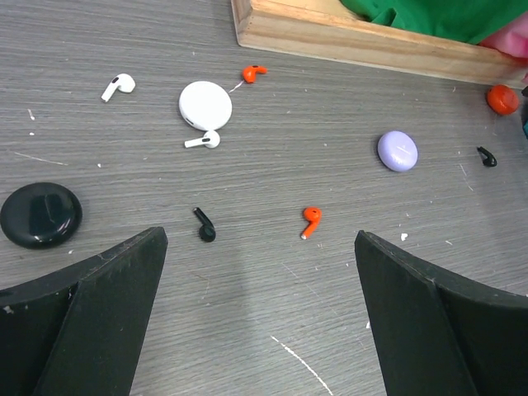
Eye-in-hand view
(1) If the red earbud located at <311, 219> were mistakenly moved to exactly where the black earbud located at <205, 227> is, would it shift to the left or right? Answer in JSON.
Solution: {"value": "left"}
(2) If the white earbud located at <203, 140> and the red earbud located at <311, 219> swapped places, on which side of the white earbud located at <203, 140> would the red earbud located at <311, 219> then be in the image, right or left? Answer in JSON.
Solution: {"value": "left"}
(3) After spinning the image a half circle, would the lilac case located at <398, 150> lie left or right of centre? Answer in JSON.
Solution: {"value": "left"}
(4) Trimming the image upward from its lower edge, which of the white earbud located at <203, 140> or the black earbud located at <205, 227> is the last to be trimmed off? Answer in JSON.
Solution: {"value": "the white earbud"}
